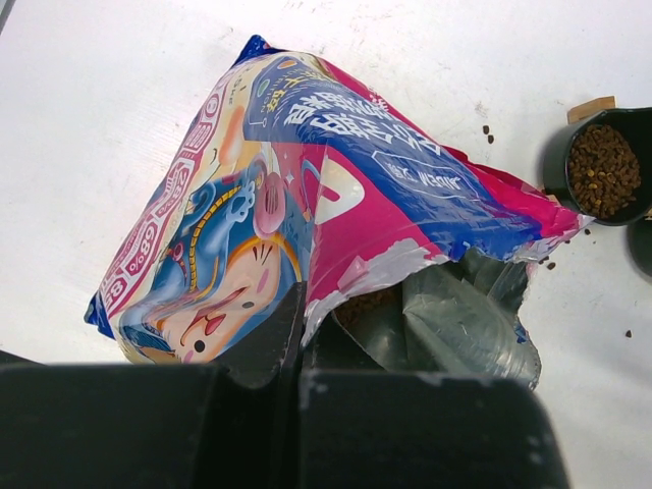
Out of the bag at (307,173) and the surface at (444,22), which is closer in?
the bag at (307,173)
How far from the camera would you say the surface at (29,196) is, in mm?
396 millimeters
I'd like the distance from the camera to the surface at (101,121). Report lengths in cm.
40.3 centimeters
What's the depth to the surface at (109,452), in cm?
2.9 centimeters
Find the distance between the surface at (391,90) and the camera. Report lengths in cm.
44.6 centimeters
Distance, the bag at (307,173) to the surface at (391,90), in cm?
34.0 centimeters
